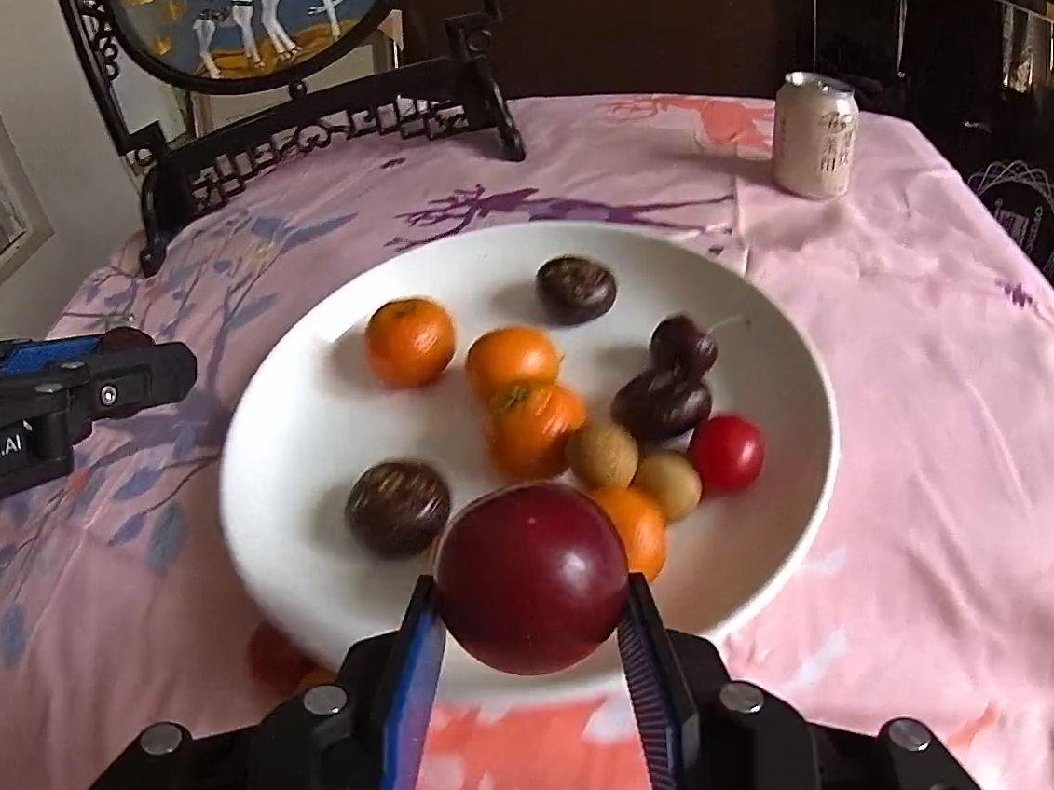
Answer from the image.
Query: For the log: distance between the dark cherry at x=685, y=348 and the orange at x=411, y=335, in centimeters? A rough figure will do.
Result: 12 centimeters
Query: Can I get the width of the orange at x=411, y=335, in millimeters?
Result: 43 millimeters
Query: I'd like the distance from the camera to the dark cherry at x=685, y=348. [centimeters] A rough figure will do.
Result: 24 centimeters
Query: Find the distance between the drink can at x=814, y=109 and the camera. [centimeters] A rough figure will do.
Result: 32 centimeters
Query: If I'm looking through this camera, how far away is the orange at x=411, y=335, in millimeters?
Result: 253 millimeters
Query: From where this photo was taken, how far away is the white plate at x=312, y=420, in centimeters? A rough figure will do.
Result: 26 centimeters
